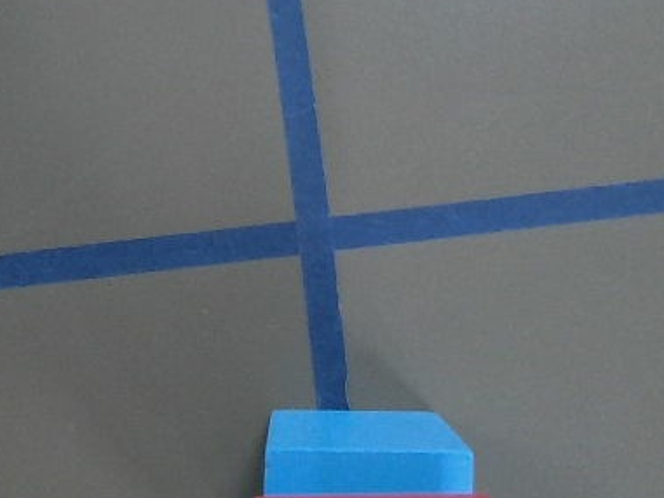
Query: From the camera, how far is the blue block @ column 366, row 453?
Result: Approximately 184 millimetres
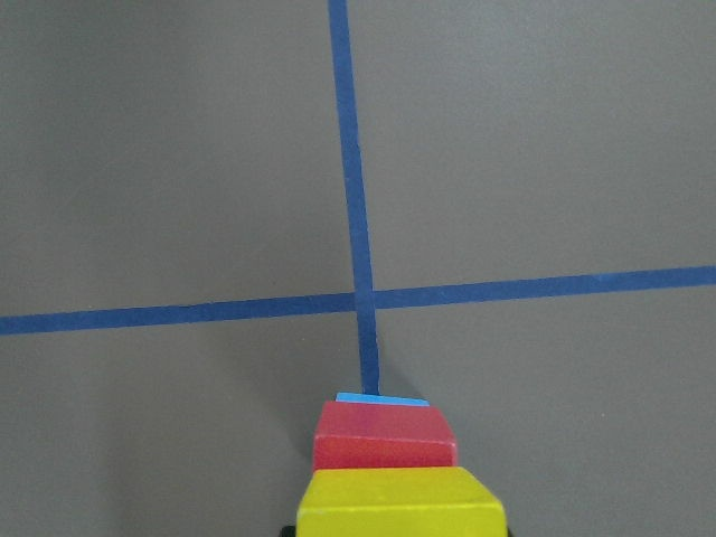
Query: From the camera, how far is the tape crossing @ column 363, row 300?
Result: Approximately 277 millimetres
